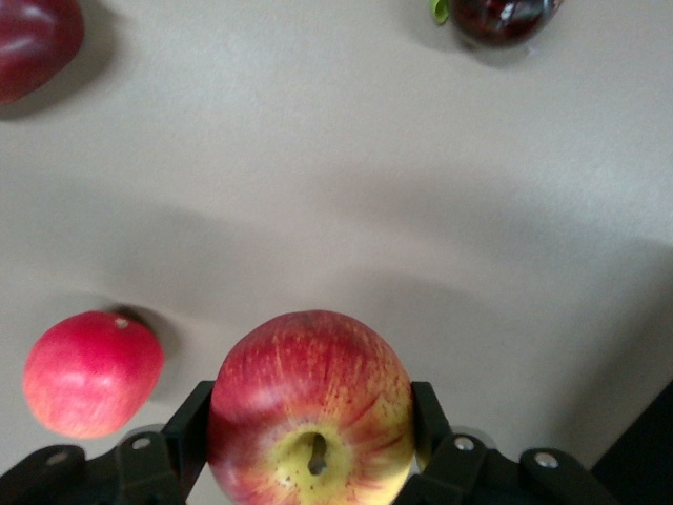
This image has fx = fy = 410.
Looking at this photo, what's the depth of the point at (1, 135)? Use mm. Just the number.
262
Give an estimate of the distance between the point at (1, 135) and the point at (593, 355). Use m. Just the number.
0.429
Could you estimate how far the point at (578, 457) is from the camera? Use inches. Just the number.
12.4
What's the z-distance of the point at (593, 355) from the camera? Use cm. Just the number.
29.0
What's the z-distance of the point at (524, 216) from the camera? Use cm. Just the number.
26.5
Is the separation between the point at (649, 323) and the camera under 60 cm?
yep
